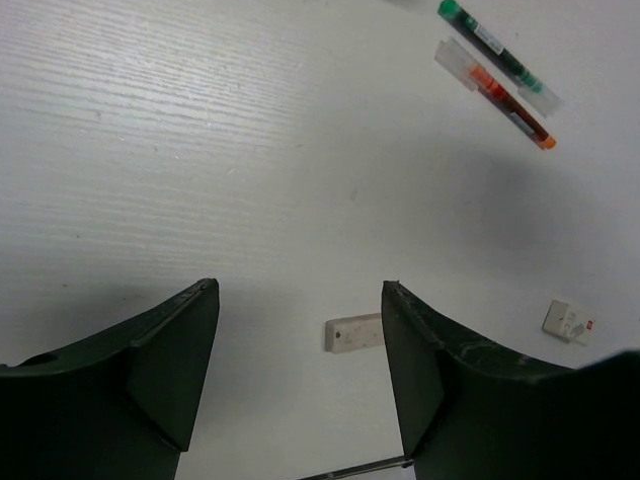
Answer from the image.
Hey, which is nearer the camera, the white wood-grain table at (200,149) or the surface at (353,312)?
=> the white wood-grain table at (200,149)
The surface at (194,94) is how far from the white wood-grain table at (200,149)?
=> around 1.1 inches
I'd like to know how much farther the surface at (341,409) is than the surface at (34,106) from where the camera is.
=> around 4.2 inches
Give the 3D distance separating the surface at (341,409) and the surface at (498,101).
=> around 10.2 inches
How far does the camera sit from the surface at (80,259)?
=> around 7.7 inches
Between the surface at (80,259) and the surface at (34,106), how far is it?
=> around 2.9 inches
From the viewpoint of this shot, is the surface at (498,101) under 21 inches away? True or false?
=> true
